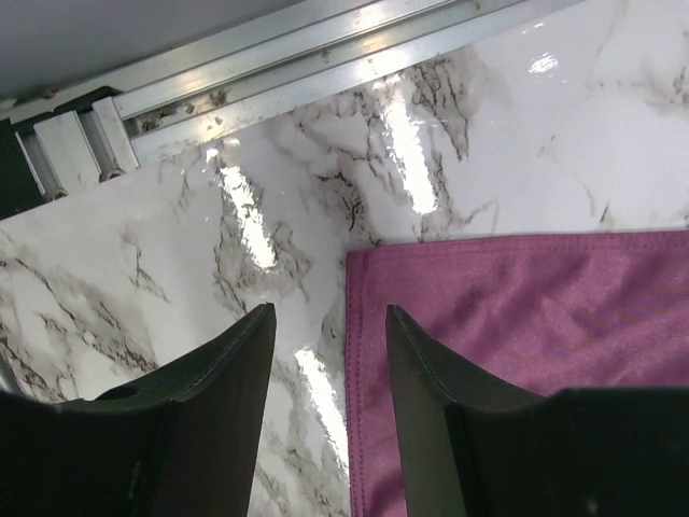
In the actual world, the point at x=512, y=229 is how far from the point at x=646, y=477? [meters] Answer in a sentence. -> The vector from the point at x=512, y=229 to the point at x=646, y=477 has a length of 0.160 m.
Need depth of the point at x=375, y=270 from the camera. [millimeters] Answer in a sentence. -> The point at x=375, y=270 has a depth from the camera of 182 mm.
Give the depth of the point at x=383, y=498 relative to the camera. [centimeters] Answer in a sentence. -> The point at x=383, y=498 is at a depth of 20.8 cm.
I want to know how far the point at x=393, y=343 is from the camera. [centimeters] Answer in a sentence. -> The point at x=393, y=343 sits 13.2 cm from the camera.
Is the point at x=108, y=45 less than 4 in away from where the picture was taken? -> No.
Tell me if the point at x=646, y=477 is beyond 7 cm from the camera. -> No.
